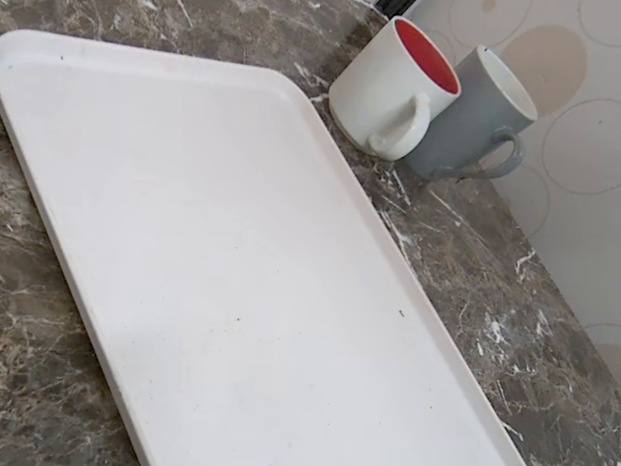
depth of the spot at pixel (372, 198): 47.8 cm
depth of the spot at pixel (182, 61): 35.6 cm
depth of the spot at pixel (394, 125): 48.5 cm
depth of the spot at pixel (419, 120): 46.0 cm
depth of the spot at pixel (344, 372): 32.3 cm
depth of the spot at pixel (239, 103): 40.0 cm
